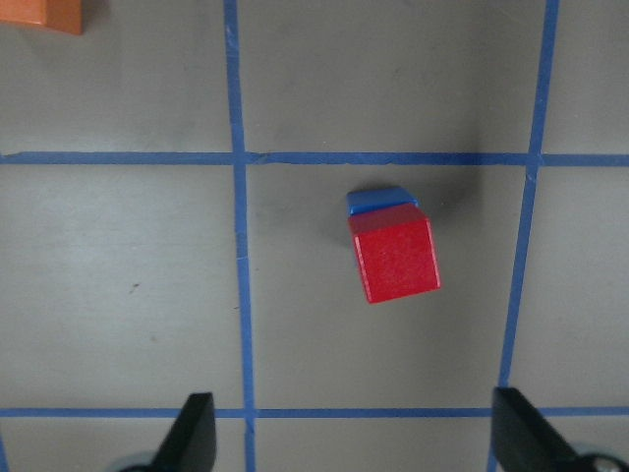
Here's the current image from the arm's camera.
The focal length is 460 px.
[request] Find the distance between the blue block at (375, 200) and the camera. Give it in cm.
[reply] About 34.1 cm
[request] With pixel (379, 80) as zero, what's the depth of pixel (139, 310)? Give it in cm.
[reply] About 5.3 cm
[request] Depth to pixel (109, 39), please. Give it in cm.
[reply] About 33.9 cm
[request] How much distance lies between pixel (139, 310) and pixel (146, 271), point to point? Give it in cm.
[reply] About 3.8 cm
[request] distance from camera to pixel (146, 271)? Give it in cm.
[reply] About 39.3 cm
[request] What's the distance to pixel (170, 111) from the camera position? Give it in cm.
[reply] About 35.5 cm
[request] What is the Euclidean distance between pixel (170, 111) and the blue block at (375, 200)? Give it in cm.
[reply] About 17.3 cm
